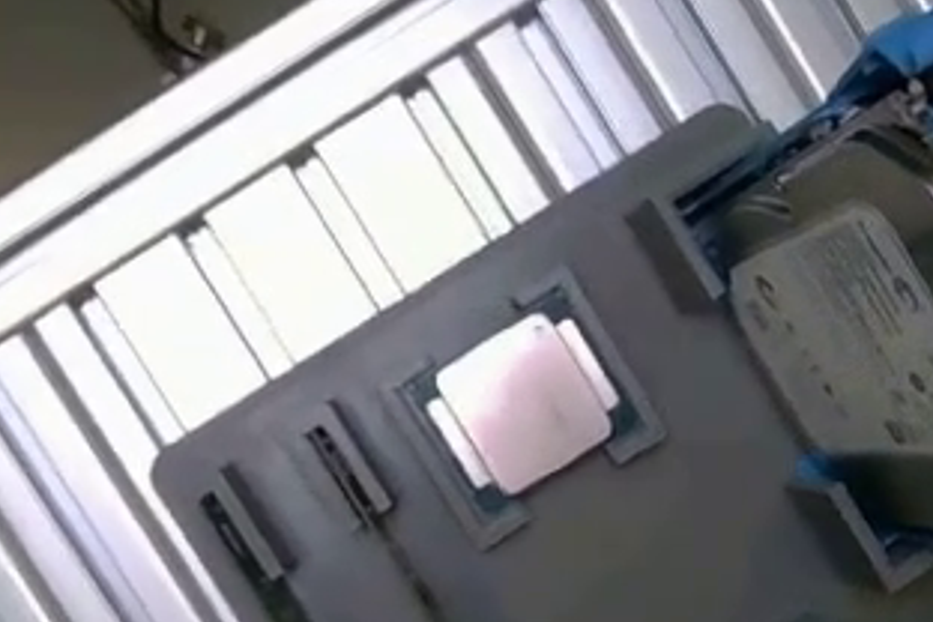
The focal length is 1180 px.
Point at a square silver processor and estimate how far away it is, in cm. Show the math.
Location: (521, 411)
Endpoints: (449, 450), (597, 361)
Size in pixels = √((597 - 449)² + (450 - 361)²) = 173 px
Actual size ≈ 5.0 cm
Distance from the camera = focal length × actual size / size in pixels = 1180 × 5.0 / 173 = 34.1 cm
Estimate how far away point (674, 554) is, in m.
0.353
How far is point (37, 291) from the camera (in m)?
0.360
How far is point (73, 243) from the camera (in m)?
0.360
